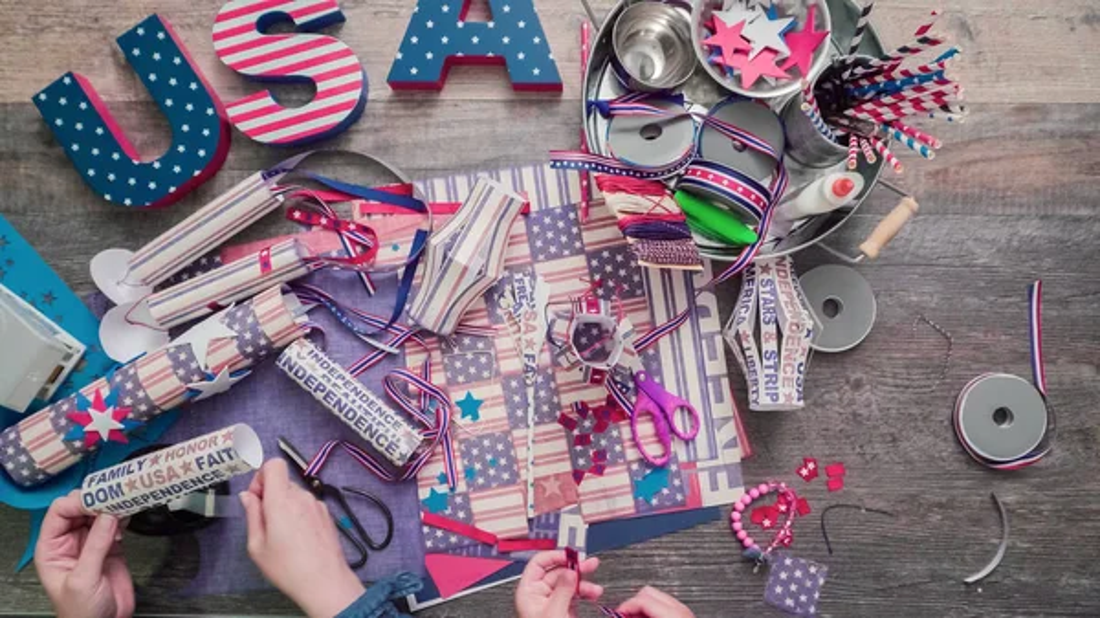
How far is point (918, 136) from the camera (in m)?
0.961
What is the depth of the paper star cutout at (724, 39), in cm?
105.3
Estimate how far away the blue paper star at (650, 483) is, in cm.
112.2
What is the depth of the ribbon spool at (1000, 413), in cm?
112.4
